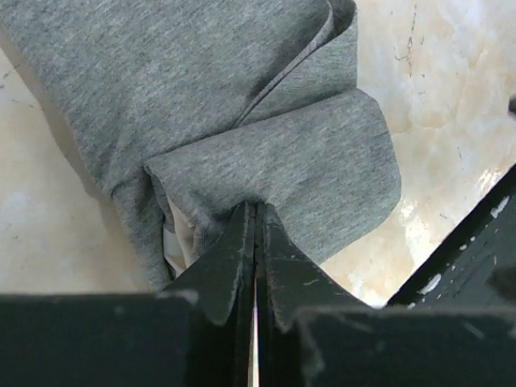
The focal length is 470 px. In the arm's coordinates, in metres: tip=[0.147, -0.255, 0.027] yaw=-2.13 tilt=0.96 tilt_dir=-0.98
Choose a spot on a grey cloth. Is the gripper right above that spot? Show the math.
Grey cloth: at (182, 42)
Spot straight below the gripper: (228, 208)
Gap right in the image ≈ -0.021 m
Gap up in the image ≈ 0.055 m
Image right, in the arm's axes = (cos(yaw), sin(yaw)) = (cos(-2.13), sin(-2.13)) = (-0.531, -0.848)
Image up, in the arm's axes = (-sin(yaw), cos(yaw)) = (0.848, -0.531)
Move = gap right × image right + gap up × image up = -0.021 × (-0.531, -0.848) + 0.055 × (0.848, -0.531) = (0.058, -0.011) m
Target = tip + move = (0.147, -0.255) + (0.058, -0.011) = (0.205, -0.266) m
Length of the move = √(0.058² + (-0.011)²) = 0.059 m
Lined up (within 0.02 m)? 0.059 ≥ 0.02, so no
